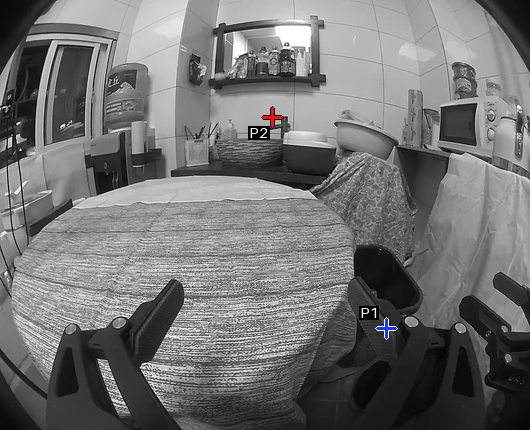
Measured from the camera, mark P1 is 6 centimetres away.
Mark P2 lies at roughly 121 centimetres from the camera.
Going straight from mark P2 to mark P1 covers 135 centimetres.
